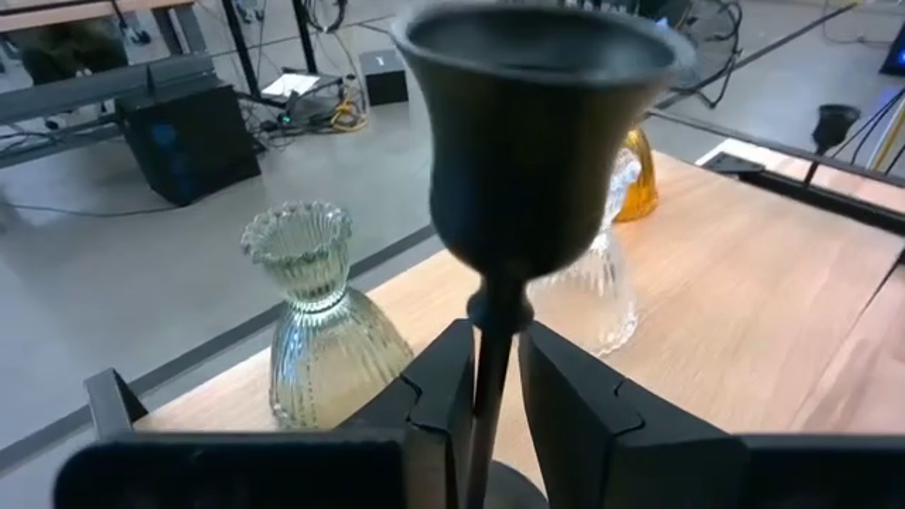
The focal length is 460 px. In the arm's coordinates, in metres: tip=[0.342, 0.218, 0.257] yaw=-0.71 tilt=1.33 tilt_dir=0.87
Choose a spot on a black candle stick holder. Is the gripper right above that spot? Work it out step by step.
Black candle stick holder: pixel (538, 127)
Going straight down, the gripper lands at: (498, 338)
Gap right in the image: about 0.001 m
Gap up in the image: about -0.023 m (measured parallel to the ground, though from here the point appears above the landing spot)
Image right, in the arm's axes = (cos(yaw), sin(yaw)) = (cos(-0.71), sin(-0.71)) = (0.758, -0.652)
Image up, in the arm's axes = (-sin(yaw), cos(yaw)) = (0.652, 0.758)
Move = gap right * image right + gap up * image up = 0.001 * (0.758, -0.652) + (-0.023) * (0.652, 0.758) = (-0.014, -0.018) m
Goal = tip + move = (0.342, 0.218) + (-0.014, -0.018) = (0.328, 0.200) m
Distance to move = sqrt((-0.014)^2 + (-0.018)^2) = 0.023 m
Lined up (within 0.02 m)? 0.023 >= 0.02, so no
